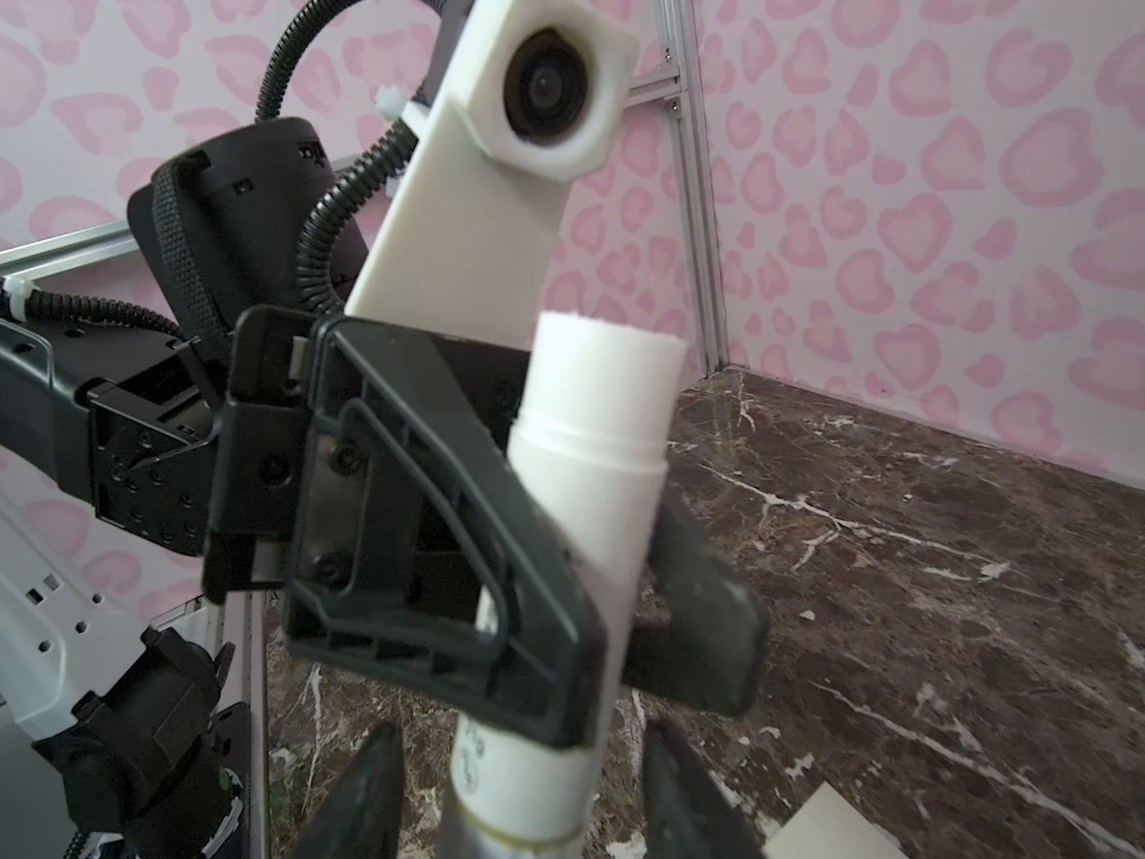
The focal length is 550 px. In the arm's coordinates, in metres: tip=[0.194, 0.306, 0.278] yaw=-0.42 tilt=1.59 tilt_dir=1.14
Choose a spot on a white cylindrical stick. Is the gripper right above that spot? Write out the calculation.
White cylindrical stick: at (596, 429)
Spot straight below the gripper: (512, 707)
Offset right in the picture ≈ 0.024 m
Offset up in the picture ≈ 0.007 m
Picture right, in the arm's axes = (cos(yaw), sin(yaw)) = (cos(-0.42), sin(-0.42)) = (0.913, -0.408)
Picture up, in the arm's axes = (-sin(yaw), cos(yaw)) = (0.408, 0.913)
Move = offset right × picture right + offset up × picture up = 0.024 × (0.913, -0.408) + 0.007 × (0.408, 0.913) = (0.025, -0.003) m
New position = tip + move = (0.194, 0.306) + (0.025, -0.003) = (0.219, 0.303) m
Length of the move = √(0.025² + (-0.003)²) = 0.025 m
Lined up (within 0.02 m)? 0.025 ≥ 0.02, so no
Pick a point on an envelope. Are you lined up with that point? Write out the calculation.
Envelope: at (835, 836)
Spot straight below the gripper: (512, 707)
Offset right in the picture ≈ 0.105 m
Offset up in the picture ≈ 0.107 m (measured parallel to the ground, though from here the point appears below the landing spot)
Picture right, in the arm's axes = (cos(yaw), sin(yaw)) = (cos(-0.42), sin(-0.42)) = (0.913, -0.408)
Picture up, in the arm's axes = (-sin(yaw), cos(yaw)) = (0.408, 0.913)
Move = offset right × picture right + offset up × picture up = 0.105 × (0.913, -0.408) + 0.107 × (0.408, 0.913) = (0.140, 0.055) m
New position = tip + move = (0.194, 0.306) + (0.140, 0.055) = (0.334, 0.361) m
Length of the move = √(0.140² + 0.055²) = 0.150 m
Lined up (within 0.02 m)? 0.150 ≥ 0.02, so no
